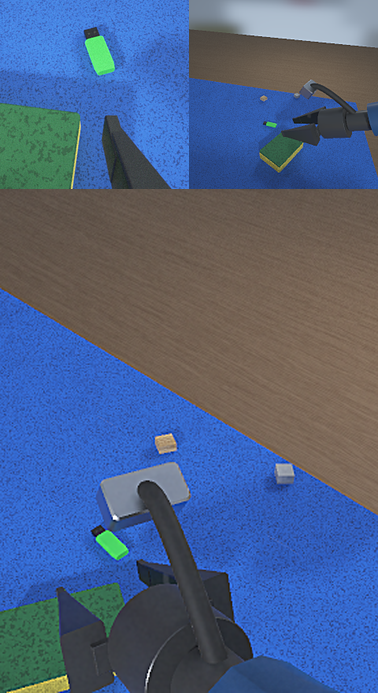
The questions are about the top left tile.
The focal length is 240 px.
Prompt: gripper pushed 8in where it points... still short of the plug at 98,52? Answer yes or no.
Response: no

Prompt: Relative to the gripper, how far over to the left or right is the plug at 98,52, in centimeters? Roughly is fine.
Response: right 4cm

